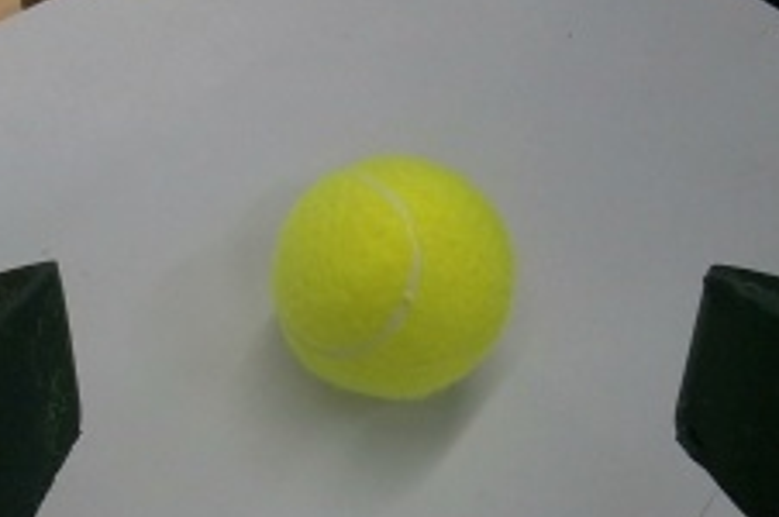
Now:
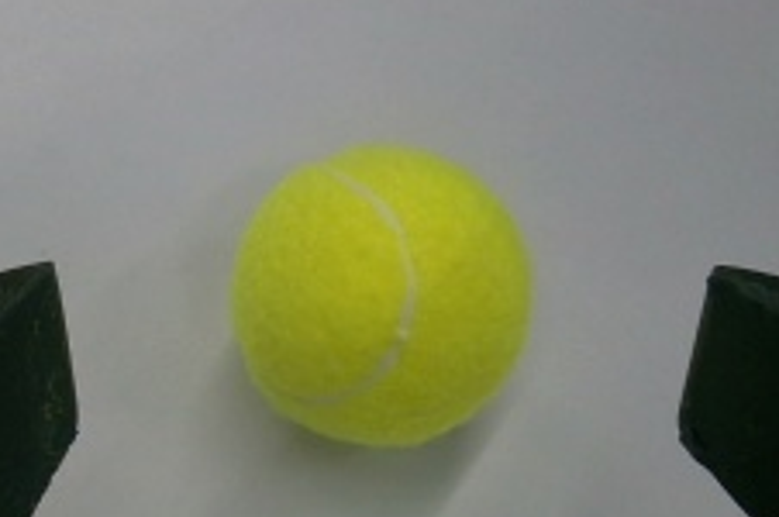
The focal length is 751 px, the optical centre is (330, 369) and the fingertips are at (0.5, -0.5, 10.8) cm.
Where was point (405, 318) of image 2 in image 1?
[411, 283]
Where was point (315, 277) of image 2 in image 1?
[341, 251]
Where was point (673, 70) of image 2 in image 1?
[647, 107]
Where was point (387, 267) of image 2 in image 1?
[398, 243]
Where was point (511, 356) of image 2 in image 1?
[498, 321]
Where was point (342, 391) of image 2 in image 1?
[362, 343]
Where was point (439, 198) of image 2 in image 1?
[438, 192]
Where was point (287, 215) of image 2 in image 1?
[319, 206]
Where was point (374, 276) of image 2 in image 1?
[388, 250]
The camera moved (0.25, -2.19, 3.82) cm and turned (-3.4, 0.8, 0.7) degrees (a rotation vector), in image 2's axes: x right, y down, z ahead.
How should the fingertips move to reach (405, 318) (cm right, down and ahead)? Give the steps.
Same point in image 1: (411, 283)
Lens distortion: small
Corrected for the turn = (411, 283) rotated by (3.4, -0.8, -0.7) degrees = (400, 237)
Parallax in y = 237 - 318 = -81 px
Pixels from centre = 237 - 369 = -132 px
Depth = (focal length * move down - pixels from centre * move ahead) / parallax = (751 * (-2.19) - (-132) * 3.82) / (-81) = (-1644.69 - (-504.24)) / (-81) = -1140.45 / (-81) = 14.1 cm
Right of the camera = (x - centre x) * depth / focal length = (405 - 330) * 14.1 / 751 = 1.4 cm
Down from the camera = (y - centre y) * depth / focal length = (318 - 369) * 14.1 / 751 = -1.0 cm
Offset = (right, down, depth) - fingertips = (1.4, -1.0, 14.1) - (0.5, -0.5, 10.8) = (0.9, -0.5, 3.3) cm
If I closed now, would that point be between the fingertips? no
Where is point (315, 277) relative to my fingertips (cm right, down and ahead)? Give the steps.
Same point in image 1: (341, 251)
Lens distortion: small
Corrected for the turn = (341, 251) rotated by (3.4, -0.8, -0.7) degrees = (329, 205)
Parallax in y = 205 - 277 = -72 px
Pixels from centre = 205 - 369 = -164 px
Depth = (focal length * move down - pixels from centre * move ahead) / parallax = (751 * (-2.19) - (-164) * 3.82) / (-72) = (-1644.69 - (-626.48)) / (-72) = -1018.21 / (-72) = 14.1 cm
Right of the camera = (x - centre x) * depth / focal length = (315 - 330) * 14.1 / 751 = -0.3 cm
Down from the camera = (y - centre y) * depth / focal length = (277 - 369) * 14.1 / 751 = -1.7 cm
Offset = (right, down, depth) - fingertips = (-0.3, -1.7, 14.1) - (0.5, -0.5, 10.8) = (-0.8, -1.2, 3.3) cm
If I closed now, would that point be between the fingertips? no
